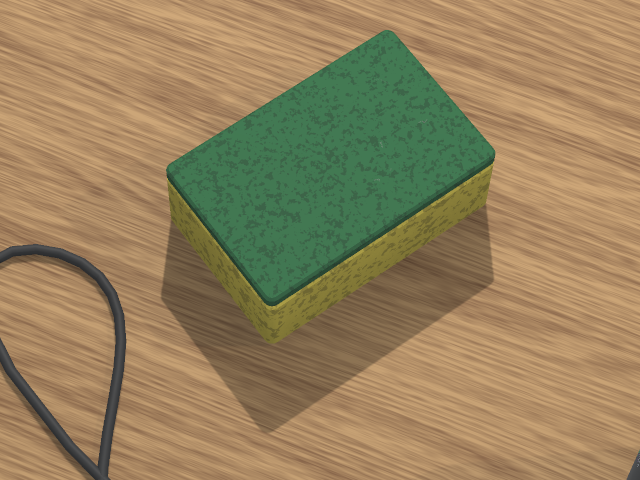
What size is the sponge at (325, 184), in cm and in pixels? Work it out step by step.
Actual size ≈ 10.8 cm
Opposite edges: (206, 264), (452, 101)
Size in pixels = √((452 - 206)² + (264 - 101)²) = 295 px
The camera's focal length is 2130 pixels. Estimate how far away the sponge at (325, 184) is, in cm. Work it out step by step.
Depth = focal length × actual size / size in pixels = 2130 × 10.8 / 295 = 78.0 cm
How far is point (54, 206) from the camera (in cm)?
80.1
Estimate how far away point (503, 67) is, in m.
0.830
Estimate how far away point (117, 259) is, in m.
0.792
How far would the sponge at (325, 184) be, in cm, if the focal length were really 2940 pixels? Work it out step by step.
Depth = focal length × actual size / size in pixels = 2940 × 10.8 / 295 = 107.6 cm
